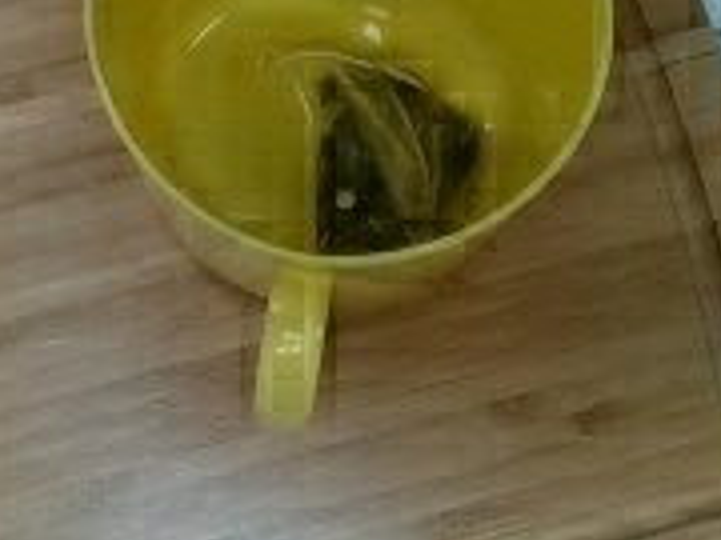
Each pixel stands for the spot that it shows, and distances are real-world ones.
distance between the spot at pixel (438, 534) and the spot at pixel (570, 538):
3.2 cm.
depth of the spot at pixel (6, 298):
31.3 cm.
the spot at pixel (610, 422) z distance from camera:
31.9 cm.
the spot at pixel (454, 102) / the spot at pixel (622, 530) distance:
11.3 cm.
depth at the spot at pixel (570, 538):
31.3 cm.
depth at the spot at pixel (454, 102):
32.5 cm.
